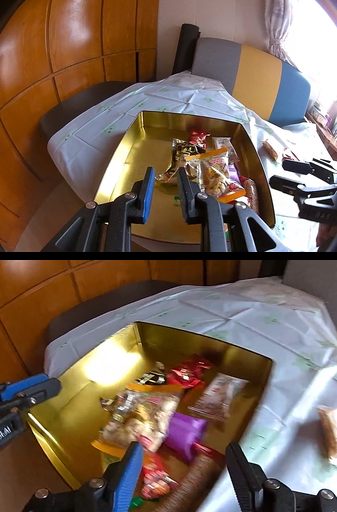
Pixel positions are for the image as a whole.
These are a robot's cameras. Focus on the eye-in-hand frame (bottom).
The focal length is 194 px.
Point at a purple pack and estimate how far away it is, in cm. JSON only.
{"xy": [185, 433], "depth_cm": 20.1}
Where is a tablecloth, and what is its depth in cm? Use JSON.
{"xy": [279, 339], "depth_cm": 36.2}
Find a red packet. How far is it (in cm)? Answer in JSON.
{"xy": [188, 372], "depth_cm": 28.7}
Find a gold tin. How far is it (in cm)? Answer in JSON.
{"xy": [251, 392], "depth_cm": 27.0}
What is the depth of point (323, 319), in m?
0.512
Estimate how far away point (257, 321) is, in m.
0.414
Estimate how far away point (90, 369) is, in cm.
31.1
